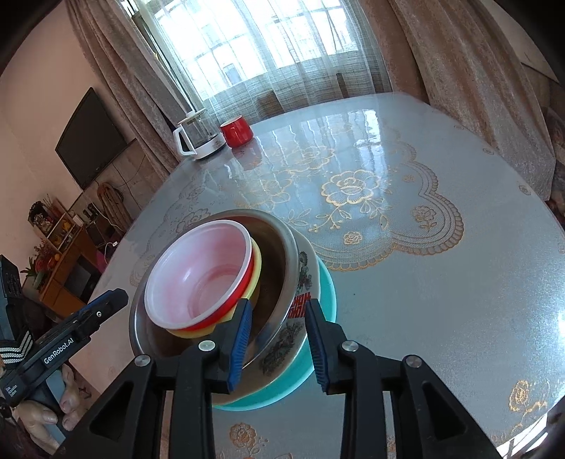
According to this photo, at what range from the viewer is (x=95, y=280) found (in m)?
2.15

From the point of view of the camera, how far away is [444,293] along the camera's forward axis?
0.499 feet

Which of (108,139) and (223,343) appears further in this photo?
(108,139)

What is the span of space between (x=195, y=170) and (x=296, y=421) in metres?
0.71

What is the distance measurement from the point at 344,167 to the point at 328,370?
13.34 inches

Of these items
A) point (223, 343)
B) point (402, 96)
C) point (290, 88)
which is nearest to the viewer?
point (223, 343)

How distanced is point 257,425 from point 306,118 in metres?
0.74

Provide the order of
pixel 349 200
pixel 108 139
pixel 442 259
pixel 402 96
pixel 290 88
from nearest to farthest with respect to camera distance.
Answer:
pixel 442 259 < pixel 349 200 < pixel 402 96 < pixel 290 88 < pixel 108 139

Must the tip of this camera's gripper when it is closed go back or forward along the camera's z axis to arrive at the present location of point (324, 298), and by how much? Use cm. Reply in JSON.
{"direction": "forward", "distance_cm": 4.8}

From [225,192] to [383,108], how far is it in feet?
1.66

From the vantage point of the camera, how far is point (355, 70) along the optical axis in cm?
73.2

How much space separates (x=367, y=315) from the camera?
17.4 centimetres

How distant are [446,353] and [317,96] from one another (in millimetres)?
1113

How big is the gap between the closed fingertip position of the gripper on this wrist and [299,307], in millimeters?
28

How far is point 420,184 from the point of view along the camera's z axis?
24.8cm

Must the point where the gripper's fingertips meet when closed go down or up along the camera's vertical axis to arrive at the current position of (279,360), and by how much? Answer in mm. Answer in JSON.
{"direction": "down", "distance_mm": 36}

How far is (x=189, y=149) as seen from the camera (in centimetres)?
66.2

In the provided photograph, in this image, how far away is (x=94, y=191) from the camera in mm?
1517

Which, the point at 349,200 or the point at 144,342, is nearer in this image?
the point at 144,342

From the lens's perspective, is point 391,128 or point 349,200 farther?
point 391,128

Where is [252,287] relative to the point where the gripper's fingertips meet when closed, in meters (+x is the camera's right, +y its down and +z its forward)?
(-0.019, -0.007, 0.025)

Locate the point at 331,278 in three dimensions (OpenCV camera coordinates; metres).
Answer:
(0.055, 0.032, 0.214)

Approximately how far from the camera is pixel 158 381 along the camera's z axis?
0.06 m

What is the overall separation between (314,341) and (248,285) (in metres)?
0.08

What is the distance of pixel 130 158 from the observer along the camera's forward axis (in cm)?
128.4

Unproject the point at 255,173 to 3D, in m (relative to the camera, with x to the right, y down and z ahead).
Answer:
(-0.047, -0.156, 0.443)

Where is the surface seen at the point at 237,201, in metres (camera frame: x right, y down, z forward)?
(-0.074, -0.084, 0.391)
